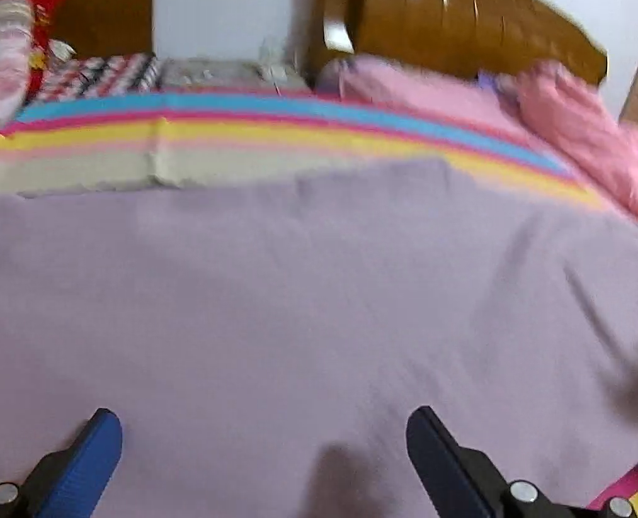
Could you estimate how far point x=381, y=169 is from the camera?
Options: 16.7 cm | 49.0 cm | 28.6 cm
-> 28.6 cm
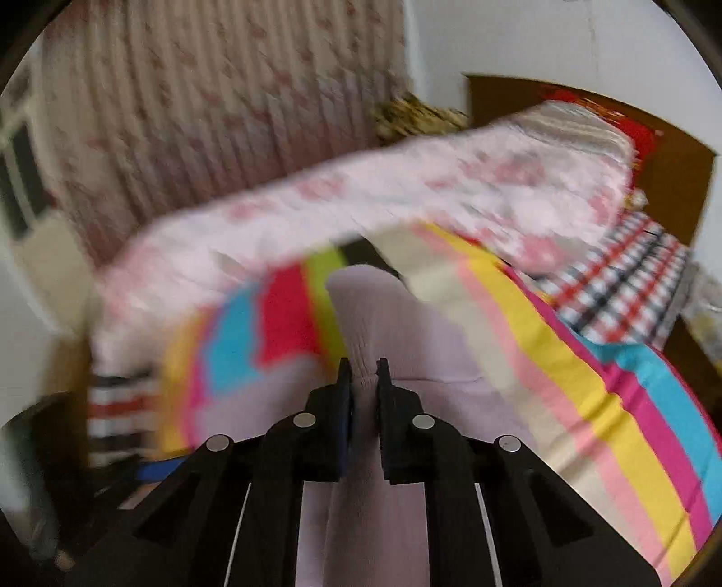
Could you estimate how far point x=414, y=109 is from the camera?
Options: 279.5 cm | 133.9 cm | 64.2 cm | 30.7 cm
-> 133.9 cm
